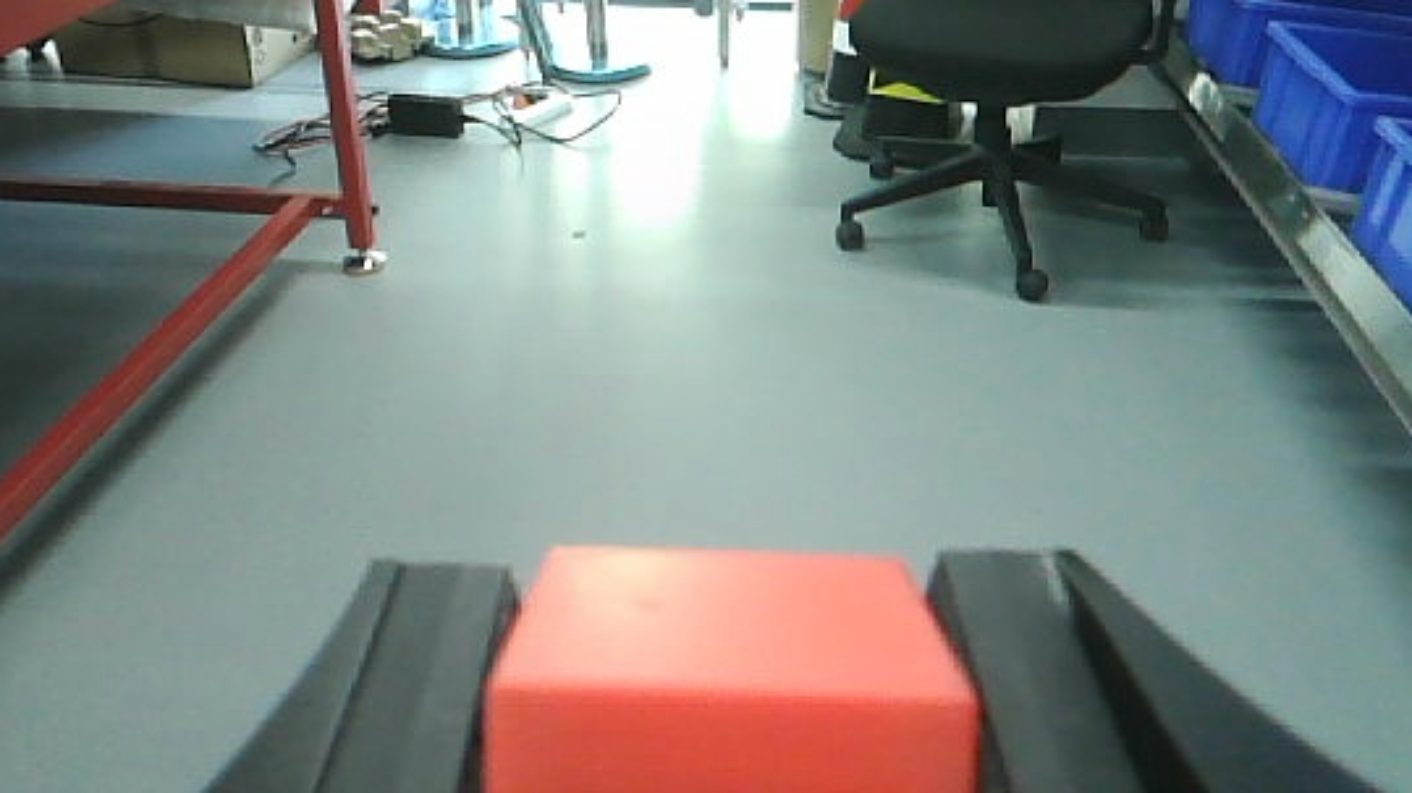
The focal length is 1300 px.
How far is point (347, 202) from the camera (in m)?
2.525
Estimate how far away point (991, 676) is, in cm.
8.9
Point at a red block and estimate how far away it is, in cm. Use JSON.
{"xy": [734, 736], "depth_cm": 8.3}
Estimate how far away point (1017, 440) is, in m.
1.957
